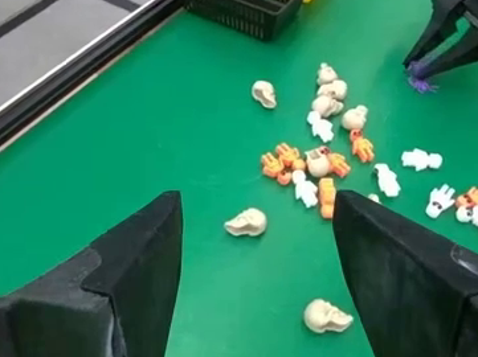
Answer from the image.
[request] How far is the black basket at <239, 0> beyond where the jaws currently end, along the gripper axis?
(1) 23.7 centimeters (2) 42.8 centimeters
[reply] (2) 42.8 centimeters
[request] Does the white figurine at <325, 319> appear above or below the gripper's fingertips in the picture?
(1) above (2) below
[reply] (2) below
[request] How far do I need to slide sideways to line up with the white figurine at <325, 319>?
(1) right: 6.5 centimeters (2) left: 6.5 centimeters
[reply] (1) right: 6.5 centimeters
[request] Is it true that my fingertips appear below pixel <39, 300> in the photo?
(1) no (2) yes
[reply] (1) no
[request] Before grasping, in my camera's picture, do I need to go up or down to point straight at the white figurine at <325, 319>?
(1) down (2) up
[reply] (1) down
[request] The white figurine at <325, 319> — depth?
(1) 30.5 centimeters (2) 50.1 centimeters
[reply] (1) 30.5 centimeters
